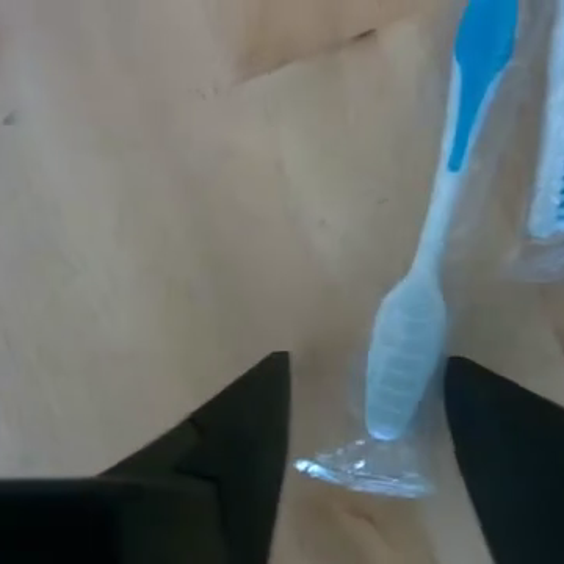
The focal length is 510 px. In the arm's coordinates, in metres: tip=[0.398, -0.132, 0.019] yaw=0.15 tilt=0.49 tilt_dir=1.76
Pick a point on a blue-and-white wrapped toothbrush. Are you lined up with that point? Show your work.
Blue-and-white wrapped toothbrush: at (412, 339)
Going straight down, the gripper lands at: (366, 374)
Offset right in the image ≈ 0.010 m
Offset up in the image ≈ 0.009 m
Image right, in the arm's axes = (cos(yaw), sin(yaw)) = (cos(0.15), sin(0.15)) = (0.989, 0.149)
Image up, in the arm's axes = (-sin(yaw), cos(yaw)) = (-0.149, 0.989)
Move = offset right × image right + offset up × image up = 0.010 × (0.989, 0.149) + 0.009 × (-0.149, 0.989) = (0.009, 0.010) m
Goal = tip + move = (0.398, -0.132) + (0.009, 0.010) = (0.407, -0.122) m
Distance to move = √(0.009² + 0.010²) = 0.013 m
Lined up (within 0.02 m)? 0.013 < 0.02, so yes
